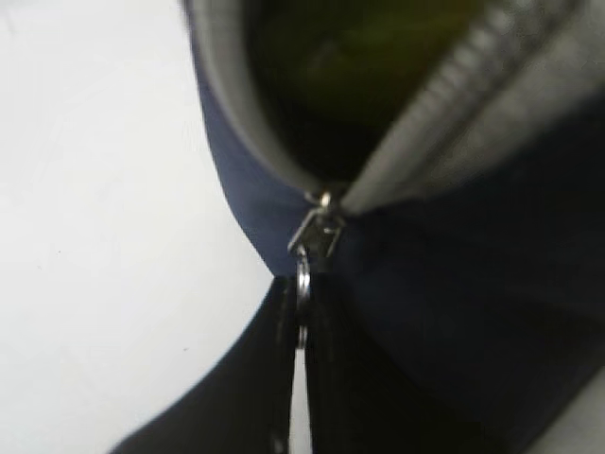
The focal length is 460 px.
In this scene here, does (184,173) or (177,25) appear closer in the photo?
(184,173)

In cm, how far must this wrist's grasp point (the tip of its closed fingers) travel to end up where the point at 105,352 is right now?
8.3

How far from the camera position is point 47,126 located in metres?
0.227

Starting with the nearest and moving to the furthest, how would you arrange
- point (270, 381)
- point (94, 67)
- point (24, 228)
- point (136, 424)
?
1. point (270, 381)
2. point (136, 424)
3. point (24, 228)
4. point (94, 67)

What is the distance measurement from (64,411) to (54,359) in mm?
19

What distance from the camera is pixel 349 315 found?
0.095 metres

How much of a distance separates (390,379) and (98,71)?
23.5 centimetres

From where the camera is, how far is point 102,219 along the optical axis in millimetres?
194

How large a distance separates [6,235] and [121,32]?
133 millimetres

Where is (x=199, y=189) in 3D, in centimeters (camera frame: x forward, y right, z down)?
(19.9, -4.5, -0.9)

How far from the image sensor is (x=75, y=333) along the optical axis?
0.167 metres

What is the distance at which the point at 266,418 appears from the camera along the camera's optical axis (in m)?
0.063

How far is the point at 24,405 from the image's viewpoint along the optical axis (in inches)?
6.07

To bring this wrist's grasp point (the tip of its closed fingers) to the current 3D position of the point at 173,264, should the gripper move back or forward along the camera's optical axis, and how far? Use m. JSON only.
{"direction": "forward", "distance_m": 0.059}

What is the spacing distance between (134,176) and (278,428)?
0.166m

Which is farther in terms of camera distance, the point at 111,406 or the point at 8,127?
the point at 8,127

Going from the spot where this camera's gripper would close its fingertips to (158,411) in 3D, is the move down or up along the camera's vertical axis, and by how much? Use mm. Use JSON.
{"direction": "down", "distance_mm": 39}

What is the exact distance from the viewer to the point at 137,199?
0.650 feet

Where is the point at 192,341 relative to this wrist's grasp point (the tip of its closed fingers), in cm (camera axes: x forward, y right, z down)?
(4.1, -3.8, 2.1)

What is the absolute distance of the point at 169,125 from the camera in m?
0.221

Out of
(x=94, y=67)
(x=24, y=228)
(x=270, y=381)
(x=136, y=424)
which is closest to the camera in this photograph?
(x=270, y=381)

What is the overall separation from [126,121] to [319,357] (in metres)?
0.181

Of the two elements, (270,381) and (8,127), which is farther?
(8,127)

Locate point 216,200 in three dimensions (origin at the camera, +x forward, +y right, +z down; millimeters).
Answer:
(195, -37, -4)

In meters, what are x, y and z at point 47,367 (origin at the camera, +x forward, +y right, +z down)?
(0.161, -0.088, 0.054)

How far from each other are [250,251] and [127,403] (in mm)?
66

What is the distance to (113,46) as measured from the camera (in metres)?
0.257
